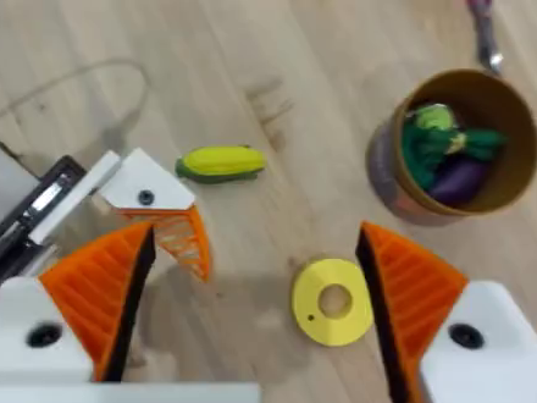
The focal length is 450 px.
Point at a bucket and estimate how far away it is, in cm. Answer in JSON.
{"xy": [464, 147], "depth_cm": 43.3}
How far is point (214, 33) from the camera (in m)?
0.490
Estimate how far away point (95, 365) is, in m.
0.111
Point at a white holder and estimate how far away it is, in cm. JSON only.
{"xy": [143, 193], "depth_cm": 29.2}
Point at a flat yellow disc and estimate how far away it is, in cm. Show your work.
Location: (332, 299)
Edges: (320, 260), (341, 344)
Span in pixels = sqrt((341 - 320)^2 + (344 - 260)^2) = 87 px
Physical span ≈ 8.8 cm
Distance = focal length * physical span / span in pixels = 450 * 8.8 / 87 = 45.5 cm
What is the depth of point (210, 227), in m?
0.469
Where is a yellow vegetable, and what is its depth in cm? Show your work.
Location: (222, 161)
Edges: (176, 166), (266, 163)
Span in pixels = sqrt((266 - 176)^2 + (166 - 163)^2) = 90 px
Physical span ≈ 9.2 cm
Distance = focal length * physical span / span in pixels = 450 * 9.2 / 90 = 46.0 cm
